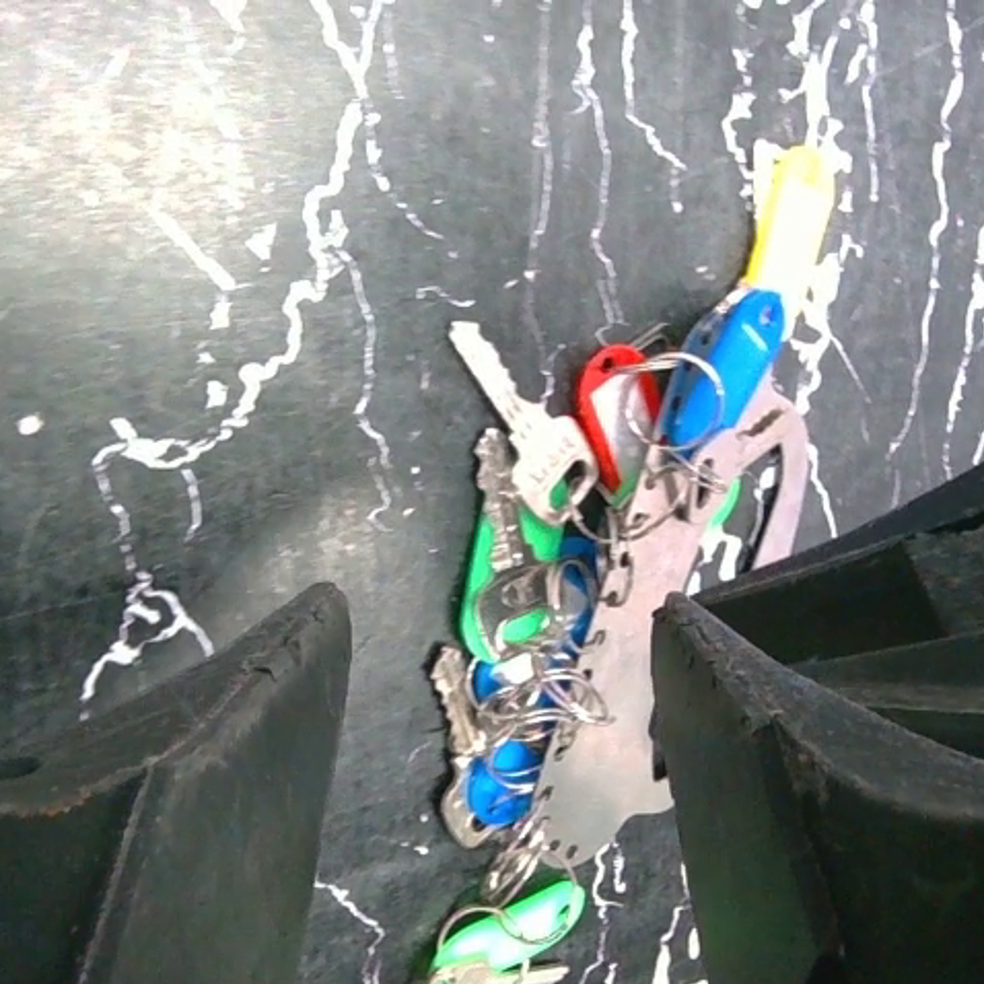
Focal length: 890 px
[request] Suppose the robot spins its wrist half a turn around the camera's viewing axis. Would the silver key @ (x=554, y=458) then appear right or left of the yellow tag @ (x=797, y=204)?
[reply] right
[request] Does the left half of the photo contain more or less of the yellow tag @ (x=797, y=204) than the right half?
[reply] less
